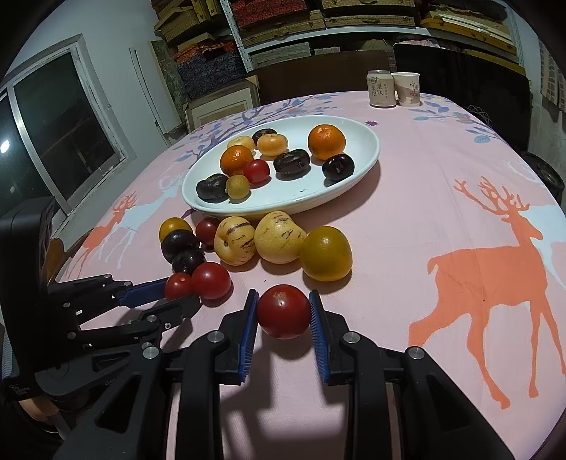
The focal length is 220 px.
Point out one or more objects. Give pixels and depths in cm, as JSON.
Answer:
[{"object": "white plate", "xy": [357, 175], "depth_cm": 17.4}, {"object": "pink tablecloth", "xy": [442, 219], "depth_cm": 15.8}]

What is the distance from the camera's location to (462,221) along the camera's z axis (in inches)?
5.86

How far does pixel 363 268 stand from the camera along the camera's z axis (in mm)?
153

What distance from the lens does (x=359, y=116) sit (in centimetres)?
37.1

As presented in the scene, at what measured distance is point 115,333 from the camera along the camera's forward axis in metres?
0.093

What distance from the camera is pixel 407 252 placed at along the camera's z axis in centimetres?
15.0

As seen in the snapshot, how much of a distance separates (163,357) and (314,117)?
1.203 feet

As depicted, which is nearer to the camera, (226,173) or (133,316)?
(133,316)

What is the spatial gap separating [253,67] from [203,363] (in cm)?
157.7

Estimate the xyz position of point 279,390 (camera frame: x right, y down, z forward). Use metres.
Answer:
(-0.003, 0.090, 0.110)

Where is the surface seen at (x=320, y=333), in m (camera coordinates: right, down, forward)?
(0.014, 0.037, 0.081)

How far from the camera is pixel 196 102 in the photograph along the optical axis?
1289 millimetres

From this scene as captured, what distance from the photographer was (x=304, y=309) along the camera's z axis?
105 mm

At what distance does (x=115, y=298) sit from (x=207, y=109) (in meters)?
1.569

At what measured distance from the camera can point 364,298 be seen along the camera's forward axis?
138 millimetres

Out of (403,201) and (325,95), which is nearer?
(403,201)

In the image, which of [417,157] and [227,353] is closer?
[227,353]

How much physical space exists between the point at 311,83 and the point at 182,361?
140.8 centimetres
